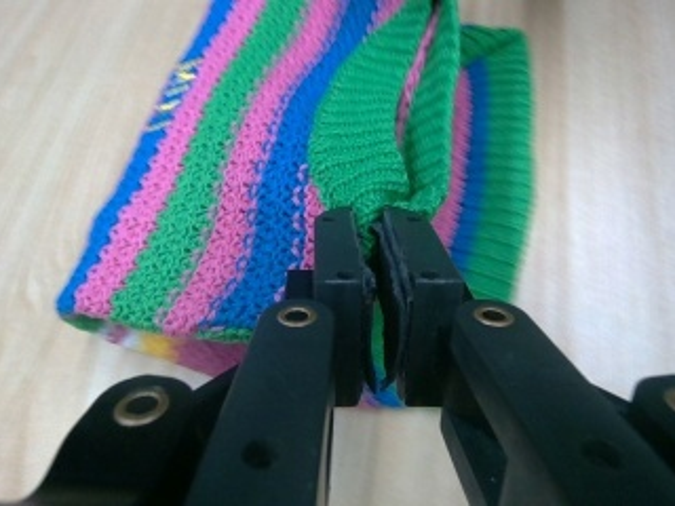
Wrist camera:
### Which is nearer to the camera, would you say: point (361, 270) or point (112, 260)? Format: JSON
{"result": "point (361, 270)"}

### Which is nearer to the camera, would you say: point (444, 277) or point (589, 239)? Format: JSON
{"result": "point (444, 277)"}

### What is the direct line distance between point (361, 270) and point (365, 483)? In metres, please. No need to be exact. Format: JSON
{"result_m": 0.08}

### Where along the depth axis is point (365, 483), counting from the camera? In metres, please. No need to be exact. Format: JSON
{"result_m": 0.13}

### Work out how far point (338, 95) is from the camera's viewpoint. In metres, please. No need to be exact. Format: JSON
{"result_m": 0.14}

